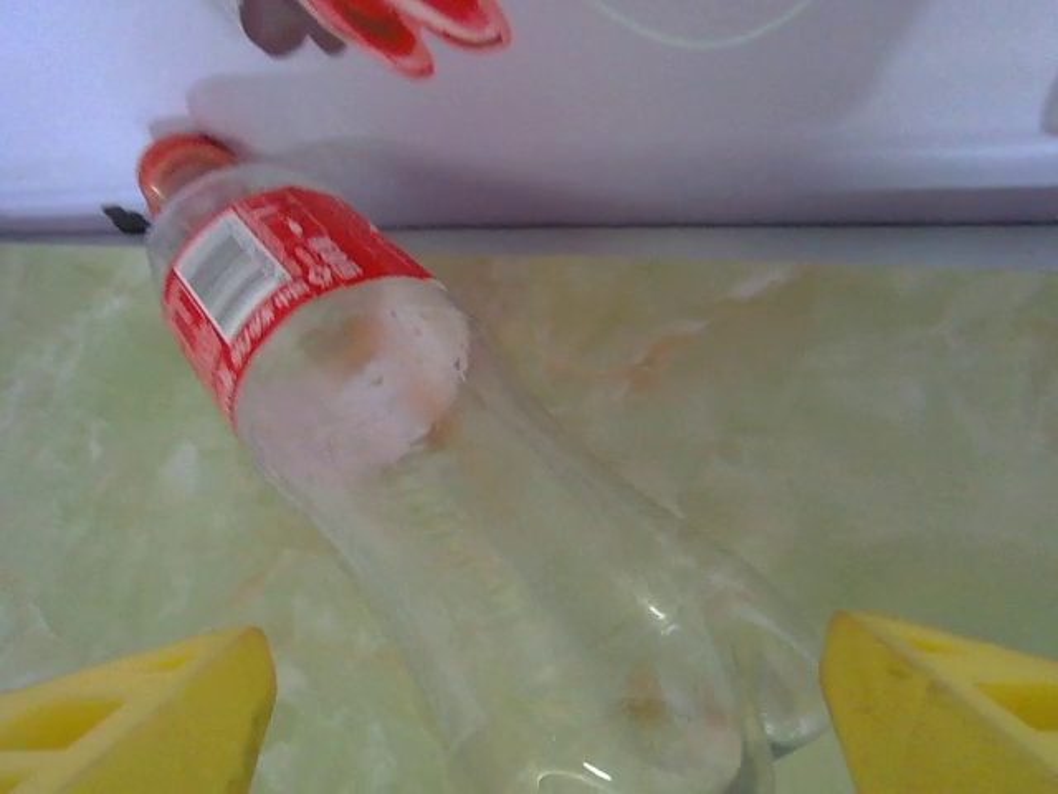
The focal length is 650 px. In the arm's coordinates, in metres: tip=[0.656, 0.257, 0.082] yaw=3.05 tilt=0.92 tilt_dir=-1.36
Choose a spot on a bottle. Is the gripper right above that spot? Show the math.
Bottle: at (592, 649)
Where the gripper would land: (633, 661)
Error right in the picture ≈ -0.008 m
Error up in the picture ≈ 0.003 m
Picture right, in the arm's axes = (cos(yaw), sin(yaw)) = (cos(3.05), sin(3.05)) = (-0.996, 0.091)
Picture up, in the arm's axes = (-sin(yaw), cos(yaw)) = (-0.091, -0.996)
Move = error right × picture right + error up × picture up = -0.008 × (-0.996, 0.091) + 0.003 × (-0.091, -0.996) = (0.008, -0.004) m
New position = tip + move = (0.656, 0.257) + (0.008, -0.004) = (0.664, 0.253) m
Distance to move = √(0.008² + (-0.004)²) = 0.009 m
Lined up (within 0.02 m)? 0.009 < 0.02, so yes
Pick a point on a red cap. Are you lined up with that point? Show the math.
Red cap: at (171, 157)
Where the gripper would land: (633, 661)
Error right in the picture ≈ -0.129 m
Error up in the picture ≈ 0.154 m
Picture right, in the arm's axes = (cos(yaw), sin(yaw)) = (cos(3.05), sin(3.05)) = (-0.996, 0.091)
Picture up, in the arm's axes = (-sin(yaw), cos(yaw)) = (-0.091, -0.996)
Move = error right × picture right + error up × picture up = -0.129 × (-0.996, 0.091) + 0.154 × (-0.091, -0.996) = (0.114, -0.165) m
New position = tip + move = (0.656, 0.257) + (0.114, -0.165) = (0.770, 0.092) m
Distance to move = √(0.114² + (-0.165)²) = 0.201 m
Lined up (within 0.02 m)? 0.201 ≥ 0.02, so no
